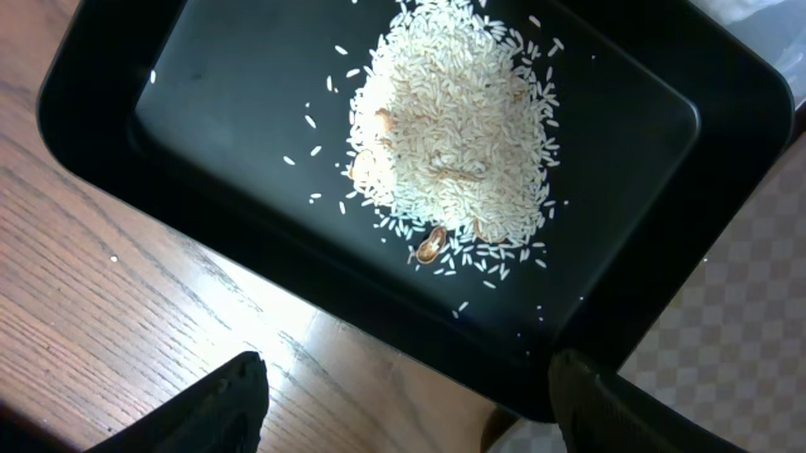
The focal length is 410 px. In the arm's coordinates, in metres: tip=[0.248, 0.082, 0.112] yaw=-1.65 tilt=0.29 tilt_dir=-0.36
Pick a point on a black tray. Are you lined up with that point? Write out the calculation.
Black tray: pixel (675, 111)
Where the gripper would land: (386, 251)
Gap right in the picture ≈ 0.149 m
Gap up in the picture ≈ 0.073 m
Picture right, in the arm's axes = (cos(yaw), sin(yaw)) = (cos(-1.65), sin(-1.65)) = (-0.079, -0.997)
Picture up, in the arm's axes = (-sin(yaw), cos(yaw)) = (0.997, -0.079)
Move = gap right × picture right + gap up × picture up = 0.149 × (-0.079, -0.997) + 0.073 × (0.997, -0.079) = (0.061, -0.154) m
Target = tip + move = (0.248, 0.082) + (0.061, -0.154) = (0.309, -0.072) m
Length of the move = √(0.061² + (-0.154)²) = 0.166 m
Lined up (within 0.02 m)? 0.166 ≥ 0.02, so no
